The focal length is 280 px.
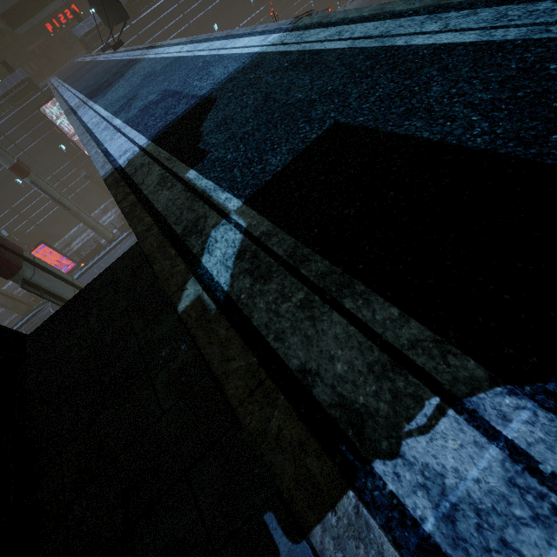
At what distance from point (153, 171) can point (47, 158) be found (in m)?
39.3

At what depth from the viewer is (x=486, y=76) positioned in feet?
8.00

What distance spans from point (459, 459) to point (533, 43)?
3.39 meters

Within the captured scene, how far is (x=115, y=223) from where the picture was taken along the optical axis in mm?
32875

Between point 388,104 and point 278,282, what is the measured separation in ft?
7.19

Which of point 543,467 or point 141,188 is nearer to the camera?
point 543,467

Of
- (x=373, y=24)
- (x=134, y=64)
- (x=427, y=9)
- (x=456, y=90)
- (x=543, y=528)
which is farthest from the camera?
(x=134, y=64)

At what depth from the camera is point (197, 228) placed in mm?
2961

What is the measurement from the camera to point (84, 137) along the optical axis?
7488 millimetres

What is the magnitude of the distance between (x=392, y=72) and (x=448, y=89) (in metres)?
0.82

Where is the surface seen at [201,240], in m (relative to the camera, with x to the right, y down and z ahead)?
(-0.78, -0.39, 2.84)

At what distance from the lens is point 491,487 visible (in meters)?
1.11

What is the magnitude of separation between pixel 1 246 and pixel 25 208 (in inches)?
1121

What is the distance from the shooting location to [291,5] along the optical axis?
3856 cm

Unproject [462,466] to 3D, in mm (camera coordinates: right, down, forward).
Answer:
(775, 793, 1172)

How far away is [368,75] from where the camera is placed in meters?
3.27

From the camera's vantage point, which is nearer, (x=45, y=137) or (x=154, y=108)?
(x=154, y=108)

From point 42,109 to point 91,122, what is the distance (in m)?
32.0

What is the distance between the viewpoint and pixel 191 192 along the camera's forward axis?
3449mm

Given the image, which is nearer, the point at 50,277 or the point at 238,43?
the point at 238,43

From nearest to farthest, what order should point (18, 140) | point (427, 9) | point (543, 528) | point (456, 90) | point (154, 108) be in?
point (543, 528) < point (456, 90) < point (427, 9) < point (154, 108) < point (18, 140)

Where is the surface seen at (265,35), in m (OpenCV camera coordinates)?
(-0.27, -5.28, 6.05)

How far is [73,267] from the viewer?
2791cm
